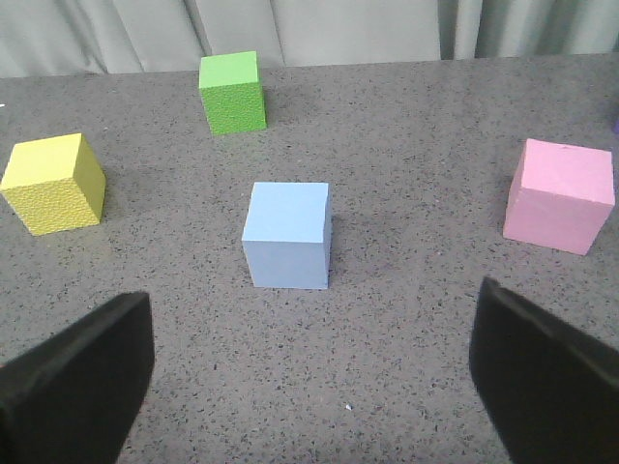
depth reading for the spot at pixel x=510, y=198: 40 cm.
the spot at pixel x=259, y=303 depth value: 37 cm.
the spot at pixel x=55, y=90 / the spot at pixel x=259, y=303 distance: 44 cm.
sensor-to-spot at pixel x=238, y=357 distance: 34 cm.
camera-to-spot at pixel x=55, y=90 distance: 62 cm.
nearer of the spot at pixel x=28, y=413 and the spot at pixel x=250, y=335: The spot at pixel x=28, y=413.
the spot at pixel x=526, y=309 camera depth: 9 cm.
